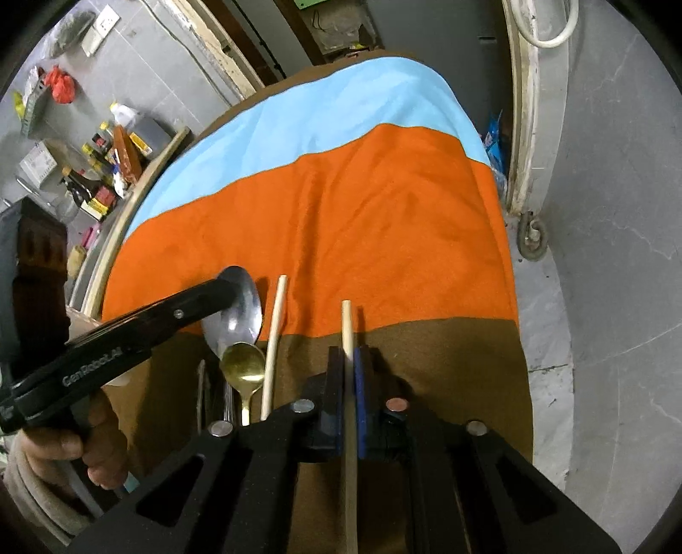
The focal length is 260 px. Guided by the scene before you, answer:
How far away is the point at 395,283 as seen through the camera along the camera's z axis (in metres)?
0.14

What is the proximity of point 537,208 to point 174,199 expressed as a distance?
110.5 cm

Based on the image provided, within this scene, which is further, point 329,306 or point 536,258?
point 536,258

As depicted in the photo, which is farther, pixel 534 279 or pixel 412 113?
pixel 534 279

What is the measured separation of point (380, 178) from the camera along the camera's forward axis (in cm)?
16.5

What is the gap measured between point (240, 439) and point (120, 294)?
1.143 feet

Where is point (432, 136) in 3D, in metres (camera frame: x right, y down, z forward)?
(0.070, -0.117, 0.171)

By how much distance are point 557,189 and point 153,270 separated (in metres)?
1.04

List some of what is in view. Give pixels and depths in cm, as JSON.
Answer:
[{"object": "silver spoon", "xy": [239, 307], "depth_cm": 15.0}, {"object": "striped cloth", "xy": [341, 212], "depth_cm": 16.9}, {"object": "chopstick", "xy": [348, 336], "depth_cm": 12.3}]

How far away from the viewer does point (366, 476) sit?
93 millimetres

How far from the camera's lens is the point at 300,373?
0.13 m

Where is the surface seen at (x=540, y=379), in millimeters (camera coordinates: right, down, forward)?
(624, 290, 615)

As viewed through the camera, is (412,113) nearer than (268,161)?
Yes

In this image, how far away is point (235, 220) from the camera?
209 mm

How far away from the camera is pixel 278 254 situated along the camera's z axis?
0.575 ft

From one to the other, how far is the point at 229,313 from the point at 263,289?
28 millimetres

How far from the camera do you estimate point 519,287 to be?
2.474 ft

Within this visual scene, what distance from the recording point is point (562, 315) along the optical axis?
2.148 ft
